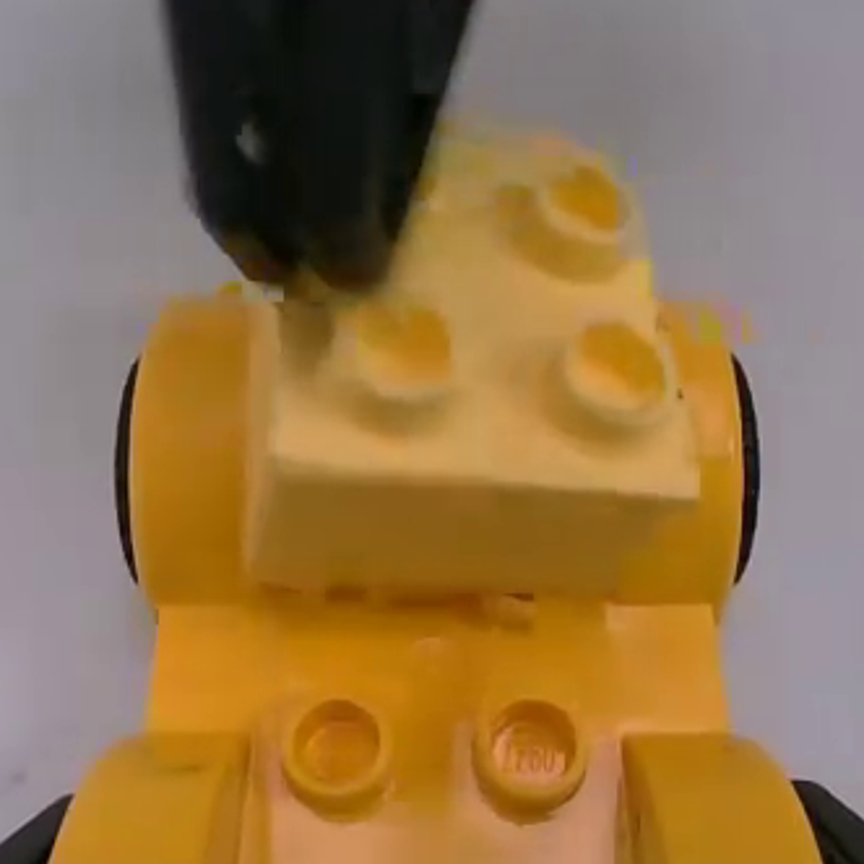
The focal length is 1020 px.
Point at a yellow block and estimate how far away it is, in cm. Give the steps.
Pixel: (485, 524)
Edges: (473, 593), (480, 137)
Size in the image = √((480 − 473)² + (593 − 137)²) = 456 px
Actual size ≈ 3.8 cm
Distance = focal length × actual size / size in the image = 1020 × 3.8 / 456 = 8.5 cm
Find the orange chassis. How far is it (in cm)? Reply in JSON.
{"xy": [438, 636], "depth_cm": 9.2}
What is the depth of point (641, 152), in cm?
15.2
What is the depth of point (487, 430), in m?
0.074
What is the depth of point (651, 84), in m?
0.159
